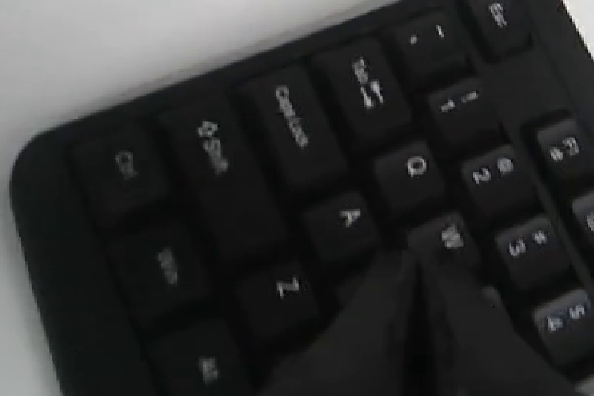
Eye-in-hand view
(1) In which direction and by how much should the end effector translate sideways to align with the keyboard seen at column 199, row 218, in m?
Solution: Left 0.047 m
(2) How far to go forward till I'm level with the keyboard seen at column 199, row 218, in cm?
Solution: 4.5 cm
